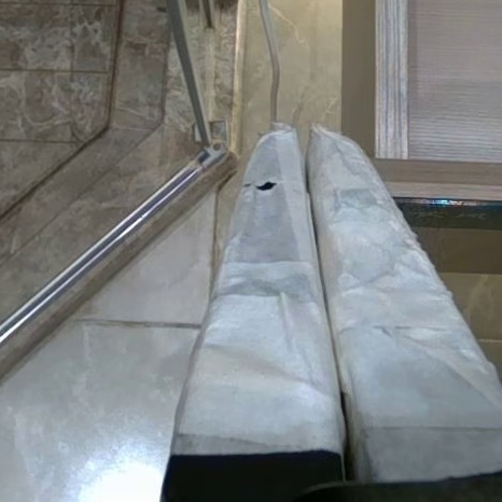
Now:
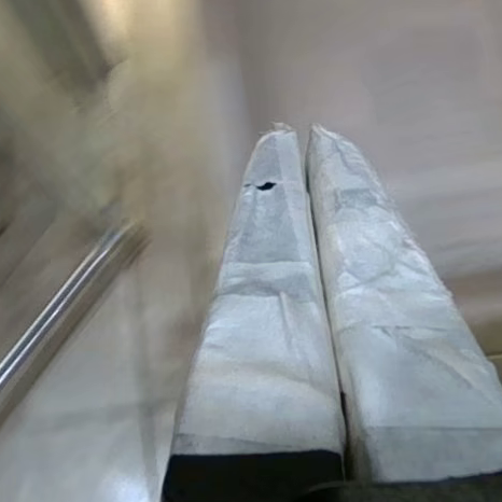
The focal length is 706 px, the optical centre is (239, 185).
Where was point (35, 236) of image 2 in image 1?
[133, 145]
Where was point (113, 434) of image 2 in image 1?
[176, 347]
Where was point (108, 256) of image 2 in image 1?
[202, 176]
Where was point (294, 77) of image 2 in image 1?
[443, 13]
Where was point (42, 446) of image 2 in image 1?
[106, 345]
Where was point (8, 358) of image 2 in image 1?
[90, 253]
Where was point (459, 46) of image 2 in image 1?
out of view
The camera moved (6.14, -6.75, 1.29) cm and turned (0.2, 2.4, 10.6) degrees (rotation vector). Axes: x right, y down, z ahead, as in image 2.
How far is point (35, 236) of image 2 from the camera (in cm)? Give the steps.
Match in image 1: (133, 145)
Lens distortion: small
Without the rotation = (133, 145) rotated by (-0.2, -2.4, -10.6) degrees = (97, 170)
Shift in y = 170 - 236 = -66 px
Pixels from centre = 170 - 185 = -15 px
Depth = (focal length * move down - pixels from centre * move ahead) / shift = (706 * (-6.75) - (-15) * 1.29) / (-66) = (-4765.5 - (-19.35)) / (-66) = -4746.15 / (-66) = 71.9 cm
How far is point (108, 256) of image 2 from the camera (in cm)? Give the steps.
Match in image 1: (202, 176)
Lens distortion: small
Without the rotation = (202, 176) rotated by (-0.2, -2.4, -10.6) degrees = (172, 188)
Shift in y = 188 - 256 = -68 px
Pixels from centre = 188 - 185 = 3 px
Depth = (focal length * move down - pixels from centre * move ahead) / shift = (706 * (-6.75) - 3 * 1.29) / (-68) = (-4765.5 - 3.87) / (-68) = -4769.37 / (-68) = 70.1 cm
